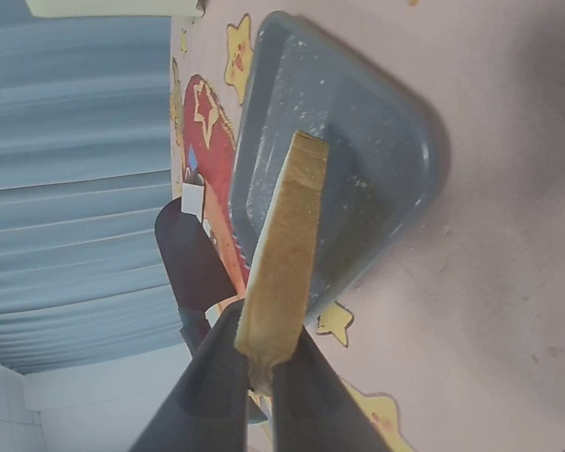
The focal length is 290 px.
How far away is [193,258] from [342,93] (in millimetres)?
269

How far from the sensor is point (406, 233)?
91mm

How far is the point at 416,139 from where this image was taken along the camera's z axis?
7.1 centimetres

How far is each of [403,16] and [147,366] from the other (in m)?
3.988

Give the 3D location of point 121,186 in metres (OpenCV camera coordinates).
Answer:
(-0.684, -0.146, 1.104)

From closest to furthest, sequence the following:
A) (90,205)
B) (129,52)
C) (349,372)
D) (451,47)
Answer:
(451,47), (349,372), (129,52), (90,205)

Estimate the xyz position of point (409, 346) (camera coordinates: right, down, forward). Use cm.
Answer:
(4.7, 4.7, 10.4)

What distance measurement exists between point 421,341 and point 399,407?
4.3 cm

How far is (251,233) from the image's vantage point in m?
0.204

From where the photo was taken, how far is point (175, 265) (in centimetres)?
30.4

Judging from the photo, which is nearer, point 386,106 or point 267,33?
point 386,106

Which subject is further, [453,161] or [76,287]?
[76,287]

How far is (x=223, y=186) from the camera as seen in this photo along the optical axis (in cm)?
26.0

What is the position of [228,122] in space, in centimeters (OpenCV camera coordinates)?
(-4.2, -8.0, 20.9)

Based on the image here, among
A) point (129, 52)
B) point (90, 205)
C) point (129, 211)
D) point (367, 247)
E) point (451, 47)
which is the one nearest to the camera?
point (451, 47)

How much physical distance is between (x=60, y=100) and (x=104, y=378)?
11.488 ft

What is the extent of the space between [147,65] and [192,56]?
27.23 inches

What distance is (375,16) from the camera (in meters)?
0.072

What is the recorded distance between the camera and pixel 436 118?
0.226 ft

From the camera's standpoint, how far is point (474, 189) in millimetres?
67

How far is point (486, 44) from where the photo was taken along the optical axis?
0.050 meters

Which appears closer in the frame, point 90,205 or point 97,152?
point 97,152

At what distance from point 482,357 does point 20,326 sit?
274.6cm
